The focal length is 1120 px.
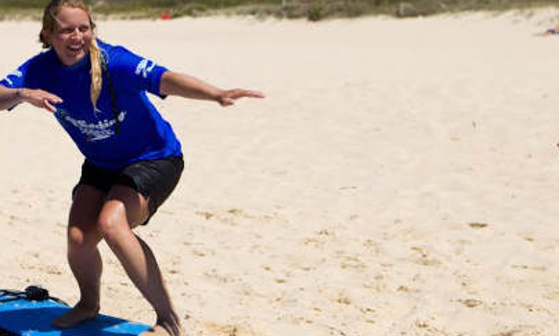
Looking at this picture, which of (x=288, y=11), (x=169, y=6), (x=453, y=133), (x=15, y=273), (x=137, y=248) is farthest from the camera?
(x=169, y=6)

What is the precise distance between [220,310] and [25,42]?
1943cm

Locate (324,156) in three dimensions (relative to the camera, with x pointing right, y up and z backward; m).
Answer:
(0.42, 0.11, -10.59)

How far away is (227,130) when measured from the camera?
39.6 ft

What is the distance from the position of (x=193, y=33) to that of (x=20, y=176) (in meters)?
17.0

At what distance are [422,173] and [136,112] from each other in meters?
4.91

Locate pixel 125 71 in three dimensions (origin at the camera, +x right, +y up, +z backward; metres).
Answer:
(-0.70, 0.44, -5.06)

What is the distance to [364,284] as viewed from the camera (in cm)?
660

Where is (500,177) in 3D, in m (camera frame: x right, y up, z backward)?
(1.84, -0.08, -9.47)

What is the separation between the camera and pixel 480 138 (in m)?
11.0

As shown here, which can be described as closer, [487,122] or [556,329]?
[556,329]

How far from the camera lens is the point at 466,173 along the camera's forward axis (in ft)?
31.6

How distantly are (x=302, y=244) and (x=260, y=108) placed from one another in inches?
236

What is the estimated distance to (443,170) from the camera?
9761 mm

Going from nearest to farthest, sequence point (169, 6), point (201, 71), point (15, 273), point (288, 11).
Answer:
point (15, 273) → point (201, 71) → point (288, 11) → point (169, 6)

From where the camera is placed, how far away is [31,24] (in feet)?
101

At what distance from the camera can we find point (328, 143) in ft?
36.9

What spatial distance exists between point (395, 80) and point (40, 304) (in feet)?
32.4

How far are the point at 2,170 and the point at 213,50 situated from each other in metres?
11.6

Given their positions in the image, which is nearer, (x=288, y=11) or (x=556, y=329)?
(x=556, y=329)

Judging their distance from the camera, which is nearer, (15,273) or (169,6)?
(15,273)

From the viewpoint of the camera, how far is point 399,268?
22.6 ft

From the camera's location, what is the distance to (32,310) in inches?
225
